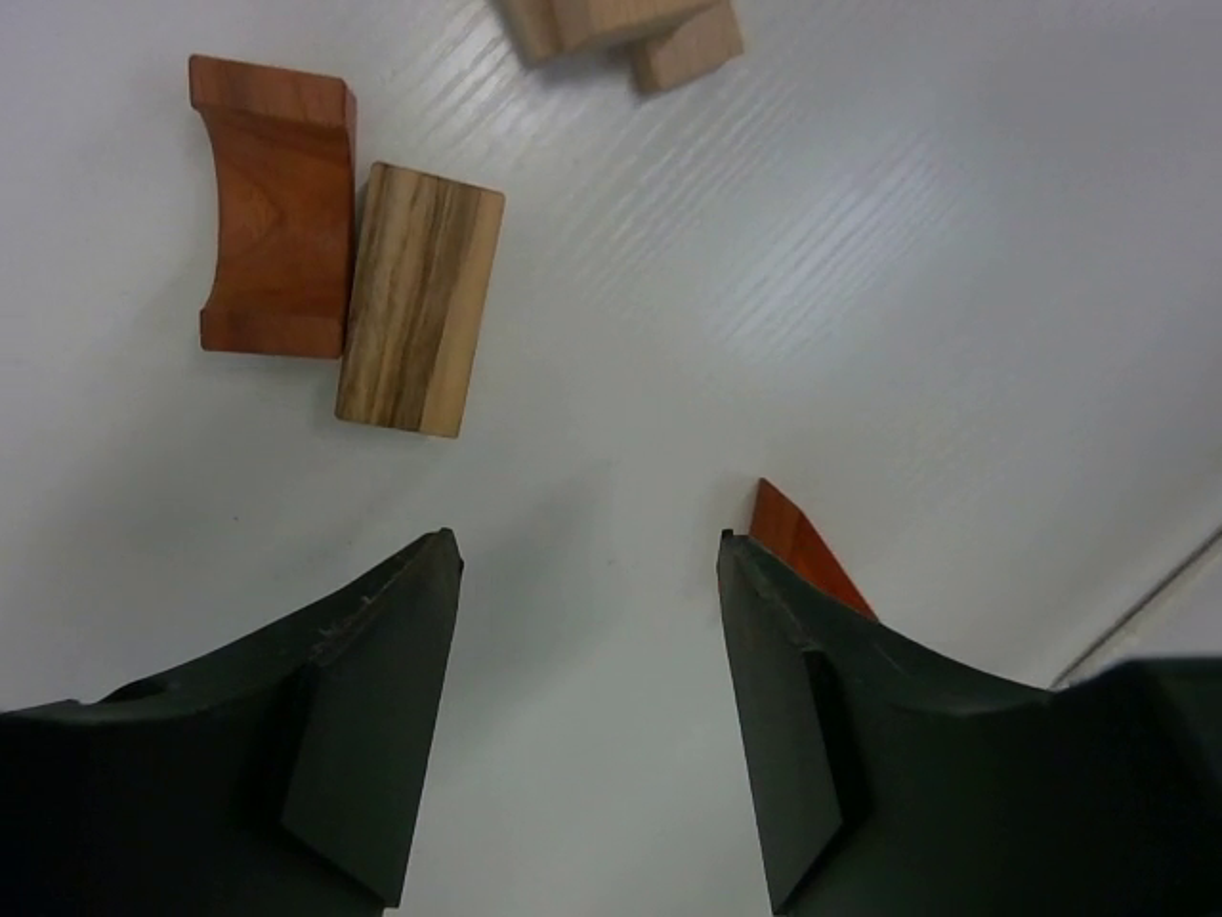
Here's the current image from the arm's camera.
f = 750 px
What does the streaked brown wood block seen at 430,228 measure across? 2.9 cm
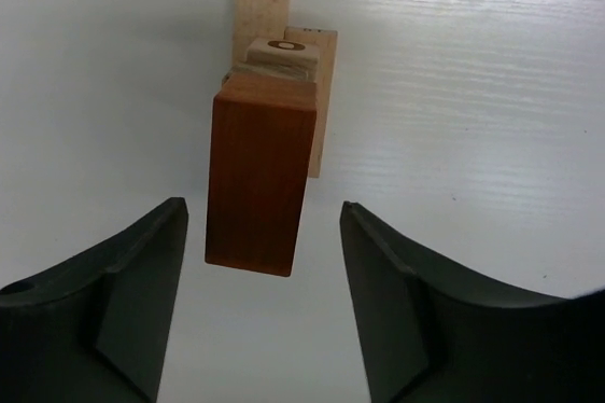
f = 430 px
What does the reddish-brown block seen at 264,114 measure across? 2.9 cm
